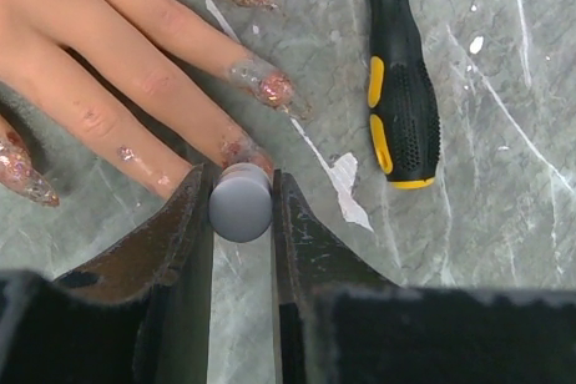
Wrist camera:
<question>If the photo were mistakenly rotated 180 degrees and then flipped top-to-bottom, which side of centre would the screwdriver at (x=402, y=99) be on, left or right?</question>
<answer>left</answer>
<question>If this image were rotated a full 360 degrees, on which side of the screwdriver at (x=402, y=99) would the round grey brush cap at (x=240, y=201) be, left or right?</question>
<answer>left</answer>
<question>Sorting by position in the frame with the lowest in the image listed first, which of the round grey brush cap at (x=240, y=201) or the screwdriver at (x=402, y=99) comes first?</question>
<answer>the round grey brush cap</answer>
